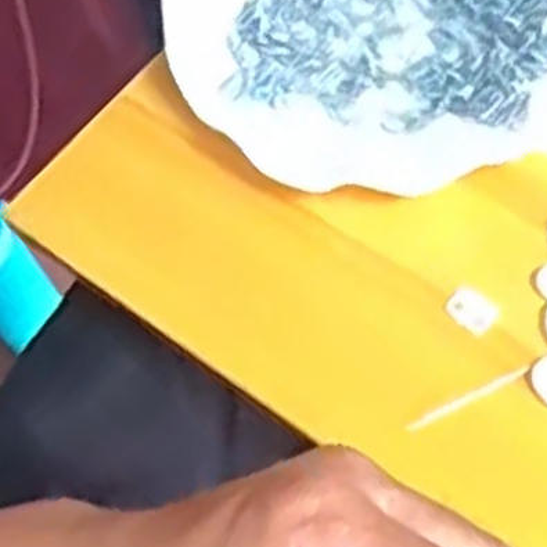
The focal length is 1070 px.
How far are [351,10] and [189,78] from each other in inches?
3.19

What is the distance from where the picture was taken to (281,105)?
0.445m

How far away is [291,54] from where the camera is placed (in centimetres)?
46.1

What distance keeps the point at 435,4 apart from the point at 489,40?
0.032 m

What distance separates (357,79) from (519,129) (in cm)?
7.5

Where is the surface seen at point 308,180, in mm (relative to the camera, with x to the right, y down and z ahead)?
(14, -36, 420)

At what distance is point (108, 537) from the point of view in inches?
11.31

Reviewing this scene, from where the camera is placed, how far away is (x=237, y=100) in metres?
0.442

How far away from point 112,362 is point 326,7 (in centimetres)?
17.8

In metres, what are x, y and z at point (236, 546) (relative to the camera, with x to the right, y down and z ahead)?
(-0.009, 0.066, 0.256)

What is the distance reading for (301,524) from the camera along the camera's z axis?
249mm

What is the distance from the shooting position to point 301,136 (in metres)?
0.435

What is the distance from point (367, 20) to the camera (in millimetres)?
470

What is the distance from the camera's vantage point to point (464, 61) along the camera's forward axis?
0.447 meters

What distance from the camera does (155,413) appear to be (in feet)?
1.531

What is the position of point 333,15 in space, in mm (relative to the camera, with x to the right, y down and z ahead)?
(26, -110, 470)

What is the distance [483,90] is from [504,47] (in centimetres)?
2.4
